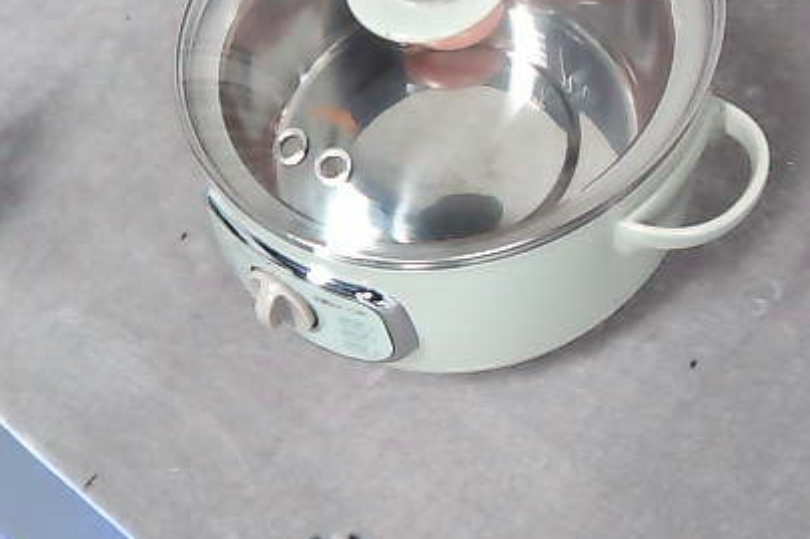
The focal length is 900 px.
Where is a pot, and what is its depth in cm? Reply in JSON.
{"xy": [450, 109], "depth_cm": 49.9}
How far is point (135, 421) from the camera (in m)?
0.509
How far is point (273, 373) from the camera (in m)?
0.505
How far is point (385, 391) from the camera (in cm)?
48.9
